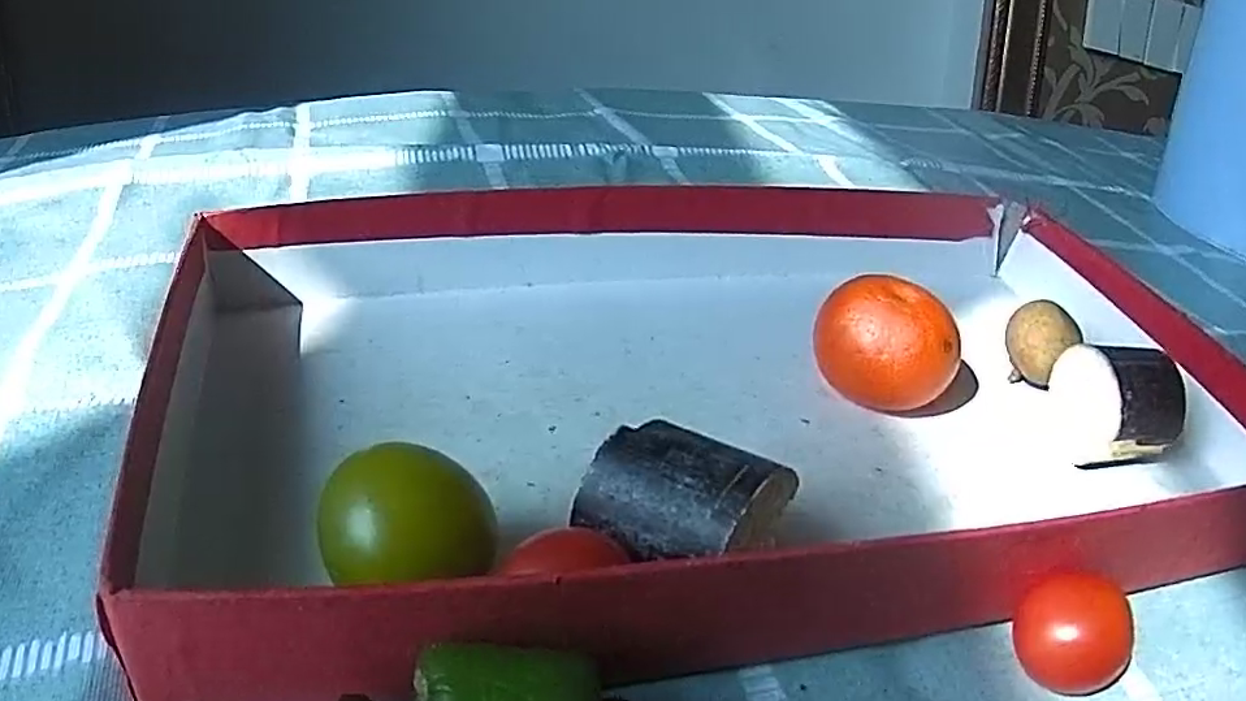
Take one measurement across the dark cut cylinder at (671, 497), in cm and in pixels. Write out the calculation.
Physical span ~ 3.9 cm
Opposite edges: (589, 466), (773, 536)
Span in the image = sqrt((773 - 589)**2 + (536 - 466)**2) = 197 px
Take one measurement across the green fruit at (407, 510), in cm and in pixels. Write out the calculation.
Physical span ~ 3.3 cm
Opposite edges: (318, 516), (491, 506)
Span in the image = sqrt((491 - 318)**2 + (516 - 506)**2) = 173 px
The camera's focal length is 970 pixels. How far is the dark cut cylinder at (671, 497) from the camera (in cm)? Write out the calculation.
Depth = focal length * physical span / span in the image = 970 * 3.9 / 197 = 19.2 cm
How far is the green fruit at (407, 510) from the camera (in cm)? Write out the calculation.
Depth = focal length * physical span / span in the image = 970 * 3.3 / 173 = 18.5 cm
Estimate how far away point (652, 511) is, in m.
0.18
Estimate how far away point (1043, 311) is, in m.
0.28
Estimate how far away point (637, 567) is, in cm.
16.2
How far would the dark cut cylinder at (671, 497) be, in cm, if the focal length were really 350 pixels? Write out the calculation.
Depth = focal length * physical span / span in the image = 350 * 3.9 / 197 = 6.9 cm
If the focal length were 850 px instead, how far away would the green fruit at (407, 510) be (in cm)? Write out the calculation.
Depth = focal length * physical span / span in the image = 850 * 3.3 / 173 = 16.2 cm
